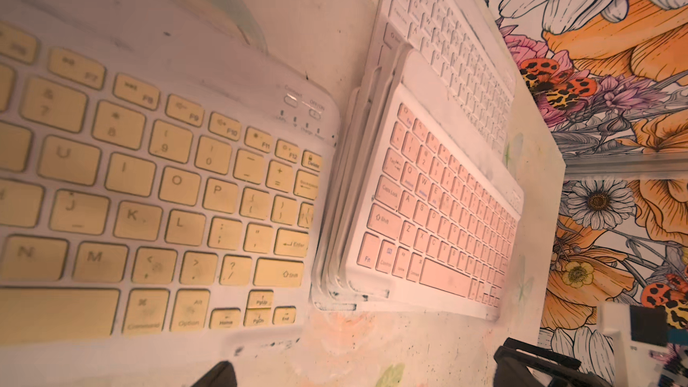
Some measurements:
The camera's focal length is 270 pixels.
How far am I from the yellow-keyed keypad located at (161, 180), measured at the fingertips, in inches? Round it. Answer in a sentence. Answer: It measures 5 in.
